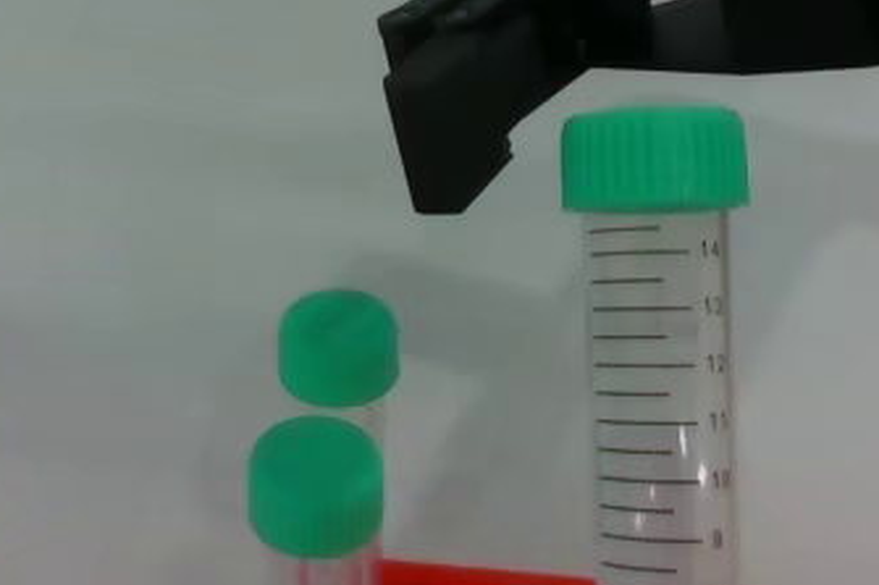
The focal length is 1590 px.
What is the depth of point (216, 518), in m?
0.398
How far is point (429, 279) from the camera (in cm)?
49.1
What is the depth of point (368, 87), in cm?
60.2
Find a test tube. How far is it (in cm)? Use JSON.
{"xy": [313, 470], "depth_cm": 23.6}
